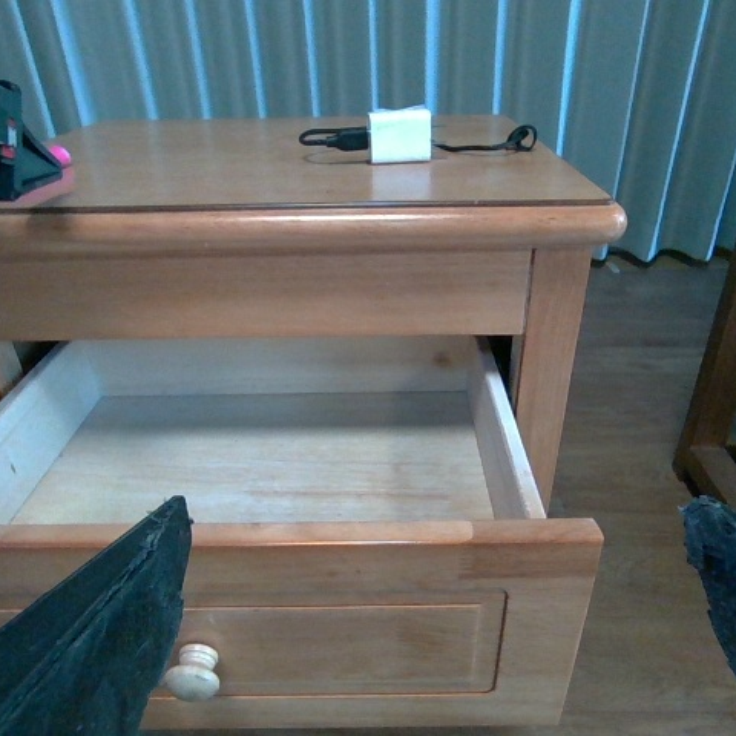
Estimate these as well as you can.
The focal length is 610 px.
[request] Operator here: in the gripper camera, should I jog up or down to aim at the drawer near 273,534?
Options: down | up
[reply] down
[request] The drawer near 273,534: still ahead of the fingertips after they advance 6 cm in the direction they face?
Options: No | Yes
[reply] Yes
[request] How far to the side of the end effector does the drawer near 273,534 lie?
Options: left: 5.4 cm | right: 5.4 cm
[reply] left: 5.4 cm
